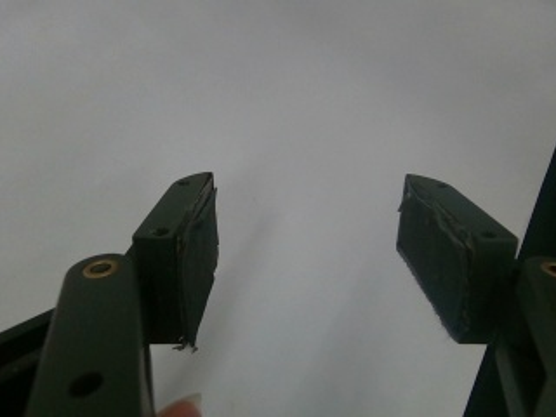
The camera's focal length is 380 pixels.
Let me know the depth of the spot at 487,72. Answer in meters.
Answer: 0.256 m.
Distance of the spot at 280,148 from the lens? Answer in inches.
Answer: The camera is 7.4 in from the spot at 280,148.
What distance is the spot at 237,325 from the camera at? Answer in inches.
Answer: About 5.9 in from the camera.
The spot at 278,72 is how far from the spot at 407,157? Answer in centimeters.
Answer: It comes to 8.5 cm.
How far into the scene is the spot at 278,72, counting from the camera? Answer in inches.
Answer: It's roughly 8.1 in from the lens.
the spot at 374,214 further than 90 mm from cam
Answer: Yes.
